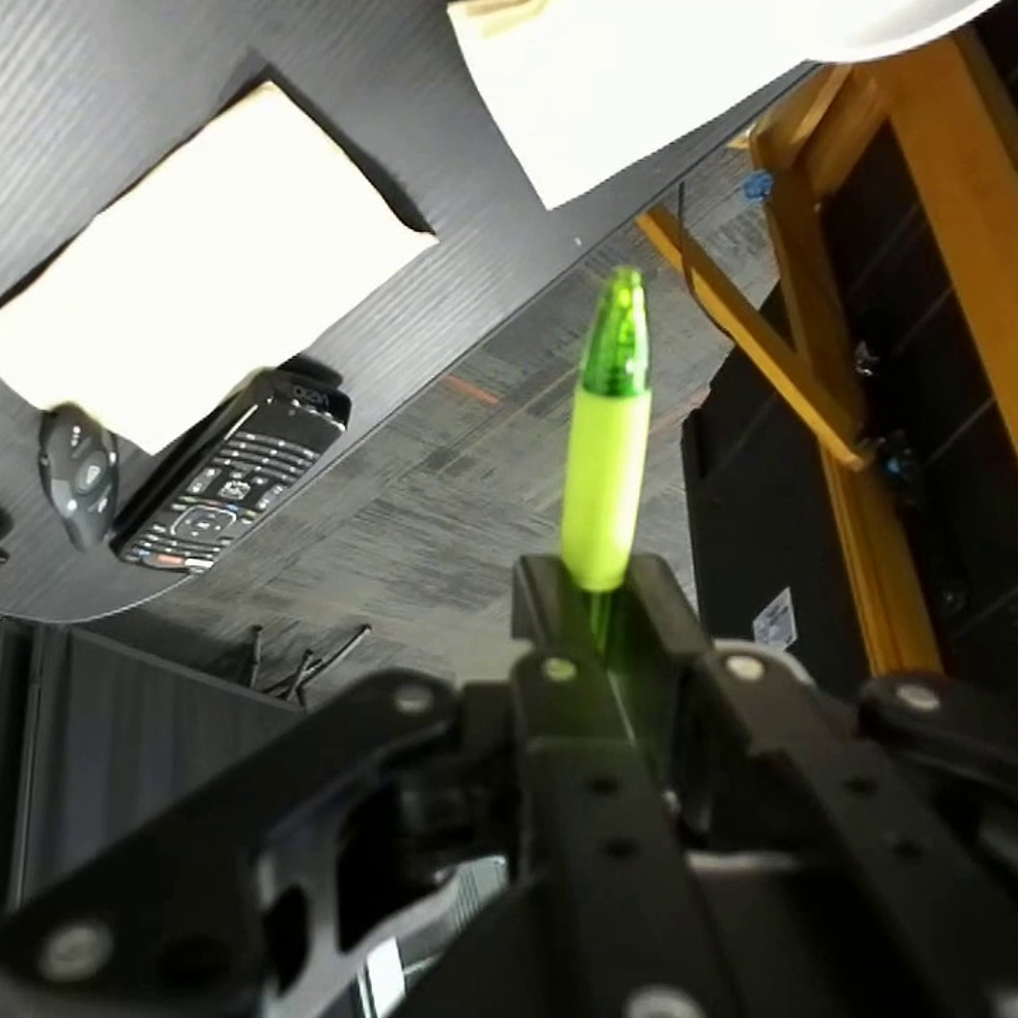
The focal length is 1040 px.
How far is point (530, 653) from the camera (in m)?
0.131
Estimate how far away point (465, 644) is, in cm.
275.9
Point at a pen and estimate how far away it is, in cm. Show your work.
Location: (605, 488)
Edges: (590, 593), (627, 267)
Size in the image = sqrt((627 - 590)^2 + (593 - 267)^2) = 328 px
Real size ≈ 4.9 cm
Distance = focal length * real size / size in the image = 1040 * 4.9 / 328 = 15.5 cm
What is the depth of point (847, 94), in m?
1.316
